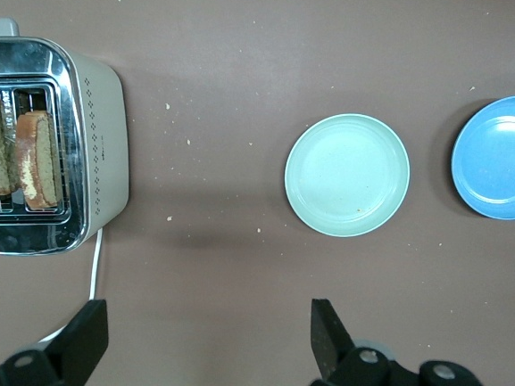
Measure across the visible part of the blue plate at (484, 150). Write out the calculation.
Physical size ≈ 17.1 cm
Edges: (483, 108), (483, 214)
Size in the image = 214 − 108 = 106 px
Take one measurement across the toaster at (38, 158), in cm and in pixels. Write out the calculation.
Physical size ≈ 24.1 cm
Edges: (27, 38), (47, 254)
Size in the image = √((47 − 27)² + (254 − 38)²) = 217 px
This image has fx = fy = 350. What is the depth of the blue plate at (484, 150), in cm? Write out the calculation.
Depth = focal length × physical size ÷ size in the image = 350 × 17.1 ÷ 106 = 56.5 cm
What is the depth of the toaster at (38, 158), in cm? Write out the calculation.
Depth = focal length × physical size ÷ size in the image = 350 × 24.1 ÷ 217 = 38.9 cm
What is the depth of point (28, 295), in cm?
60.7
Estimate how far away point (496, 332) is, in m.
0.612
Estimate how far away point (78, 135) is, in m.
0.382
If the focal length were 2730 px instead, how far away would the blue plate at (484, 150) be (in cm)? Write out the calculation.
Depth = focal length × physical size ÷ size in the image = 2730 × 17.1 ÷ 106 = 440.4 cm
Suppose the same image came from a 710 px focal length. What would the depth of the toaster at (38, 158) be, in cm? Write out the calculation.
Depth = focal length × physical size ÷ size in the image = 710 × 24.1 ÷ 217 = 78.9 cm
